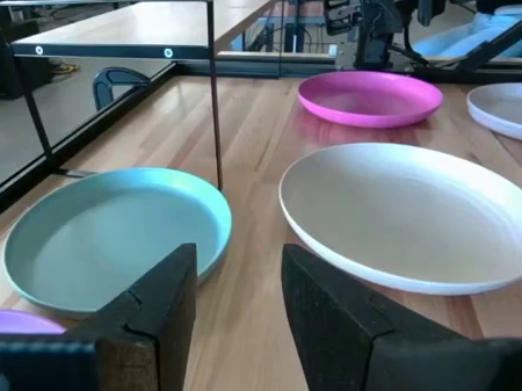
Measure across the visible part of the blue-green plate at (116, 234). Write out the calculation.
True size ≈ 18.3 cm
Opposite edges: (3, 269), (227, 204)
Size in pixels = √((227 - 3)² + (269 - 204)²) = 233 px
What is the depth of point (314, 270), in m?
0.087
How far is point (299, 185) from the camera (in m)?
0.374
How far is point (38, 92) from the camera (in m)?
3.025
